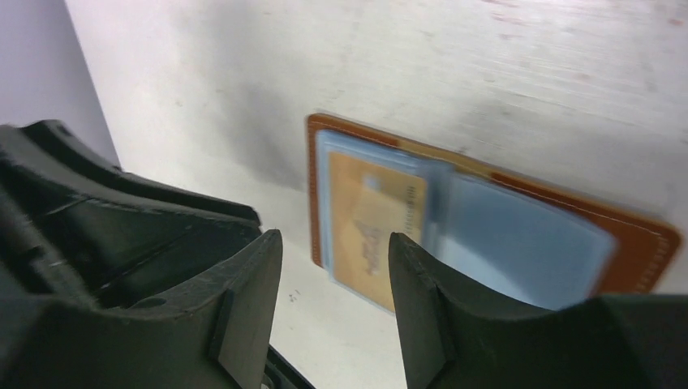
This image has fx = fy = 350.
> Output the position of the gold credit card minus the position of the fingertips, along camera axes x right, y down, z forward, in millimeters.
[20, -18, 20]
